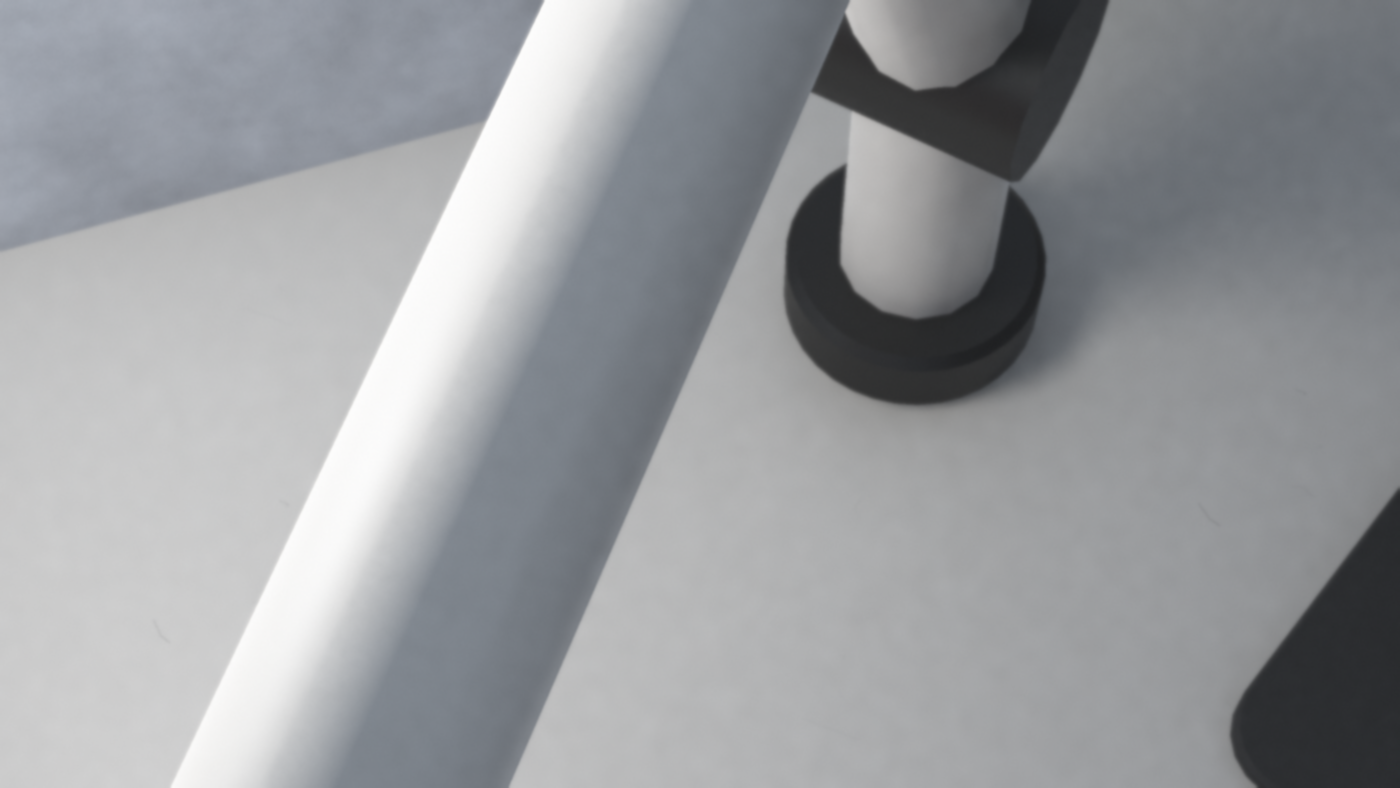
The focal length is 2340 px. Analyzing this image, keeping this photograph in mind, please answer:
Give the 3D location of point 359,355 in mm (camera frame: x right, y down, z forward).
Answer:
(-134, -15, 916)

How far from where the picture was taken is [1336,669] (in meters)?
0.841

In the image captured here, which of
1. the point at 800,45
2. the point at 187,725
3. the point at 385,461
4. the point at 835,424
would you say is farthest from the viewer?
the point at 835,424

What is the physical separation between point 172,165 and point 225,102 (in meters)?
0.041

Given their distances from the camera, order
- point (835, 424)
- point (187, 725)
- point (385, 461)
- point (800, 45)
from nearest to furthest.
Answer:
point (385, 461), point (800, 45), point (187, 725), point (835, 424)

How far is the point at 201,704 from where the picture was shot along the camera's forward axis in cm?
84.9

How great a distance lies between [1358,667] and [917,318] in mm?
204

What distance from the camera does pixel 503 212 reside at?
45.2cm

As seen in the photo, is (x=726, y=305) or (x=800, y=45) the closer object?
(x=800, y=45)

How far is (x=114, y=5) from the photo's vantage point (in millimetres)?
835

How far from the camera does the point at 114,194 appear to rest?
0.931 metres

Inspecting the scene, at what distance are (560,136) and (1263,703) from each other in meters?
0.473

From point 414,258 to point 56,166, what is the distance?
0.143 metres

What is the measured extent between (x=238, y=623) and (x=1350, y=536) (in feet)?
1.365

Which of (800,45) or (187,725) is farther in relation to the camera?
(187,725)

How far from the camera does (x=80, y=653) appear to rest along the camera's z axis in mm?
859

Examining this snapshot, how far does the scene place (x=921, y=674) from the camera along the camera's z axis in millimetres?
852

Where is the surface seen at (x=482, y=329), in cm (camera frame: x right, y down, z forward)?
(-4.1, -1.2, 44.2)

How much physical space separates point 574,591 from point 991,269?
0.472 meters

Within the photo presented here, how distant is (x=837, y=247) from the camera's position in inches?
35.29

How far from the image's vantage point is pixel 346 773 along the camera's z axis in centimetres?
41.7

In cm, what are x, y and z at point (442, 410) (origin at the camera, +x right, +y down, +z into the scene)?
(-4.8, 0.3, 43.8)

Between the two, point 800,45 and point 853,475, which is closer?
point 800,45
